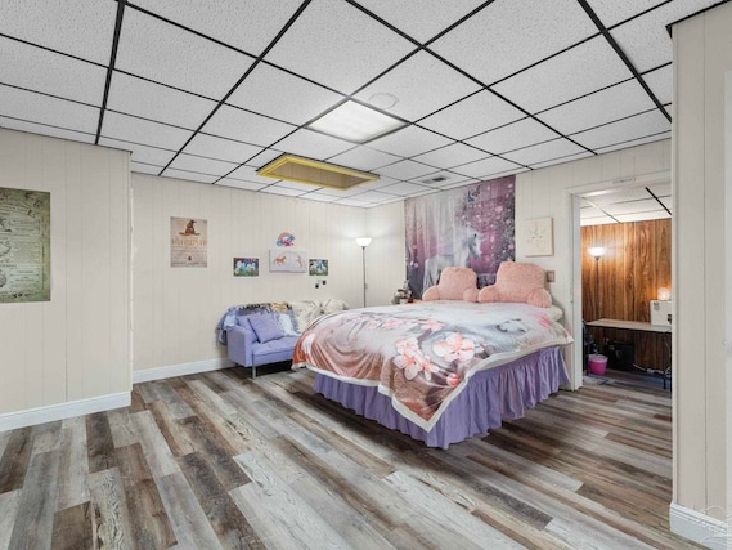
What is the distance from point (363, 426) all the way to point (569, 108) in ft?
9.78

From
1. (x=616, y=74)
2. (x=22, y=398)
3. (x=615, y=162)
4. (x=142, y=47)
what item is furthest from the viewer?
(x=615, y=162)

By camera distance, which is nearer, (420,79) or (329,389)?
(420,79)

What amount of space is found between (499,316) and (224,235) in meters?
3.71

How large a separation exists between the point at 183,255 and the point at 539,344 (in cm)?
426

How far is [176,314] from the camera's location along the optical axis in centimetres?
465

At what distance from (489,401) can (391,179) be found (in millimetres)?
2935

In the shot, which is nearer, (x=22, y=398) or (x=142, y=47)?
(x=142, y=47)

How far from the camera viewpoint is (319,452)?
263 centimetres

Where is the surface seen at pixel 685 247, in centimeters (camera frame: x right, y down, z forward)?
(157, -13, 183)

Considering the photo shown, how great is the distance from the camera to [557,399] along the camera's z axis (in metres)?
3.77

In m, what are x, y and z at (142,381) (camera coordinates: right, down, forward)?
(-2.70, 1.29, 4.32)

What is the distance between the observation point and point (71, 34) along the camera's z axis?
1.84m

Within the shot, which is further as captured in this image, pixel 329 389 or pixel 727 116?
pixel 329 389

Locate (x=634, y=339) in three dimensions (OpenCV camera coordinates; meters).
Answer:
(3.79, 0.91, 5.24)

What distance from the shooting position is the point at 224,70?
2191mm

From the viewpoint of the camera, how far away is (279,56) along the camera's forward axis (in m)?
2.06

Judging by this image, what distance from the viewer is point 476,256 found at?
4952 millimetres

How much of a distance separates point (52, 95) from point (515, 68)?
122 inches

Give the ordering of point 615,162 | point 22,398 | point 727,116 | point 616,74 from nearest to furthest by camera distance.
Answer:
point 727,116, point 616,74, point 22,398, point 615,162

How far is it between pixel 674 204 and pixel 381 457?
7.52 ft

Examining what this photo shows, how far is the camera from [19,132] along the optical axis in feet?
10.2

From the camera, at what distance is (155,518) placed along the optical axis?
1.91 metres
